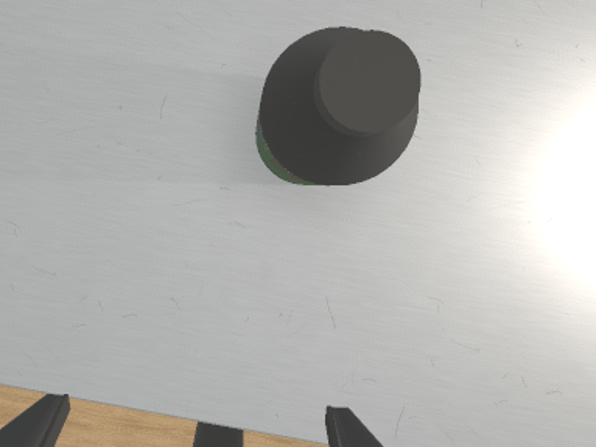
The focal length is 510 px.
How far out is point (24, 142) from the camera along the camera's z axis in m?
0.301

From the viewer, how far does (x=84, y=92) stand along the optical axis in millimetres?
302

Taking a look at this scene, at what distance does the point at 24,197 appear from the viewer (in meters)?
0.303

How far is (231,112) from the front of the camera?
313 mm

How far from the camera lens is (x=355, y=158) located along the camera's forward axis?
0.189 m

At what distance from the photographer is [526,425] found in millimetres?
348

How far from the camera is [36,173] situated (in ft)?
0.993
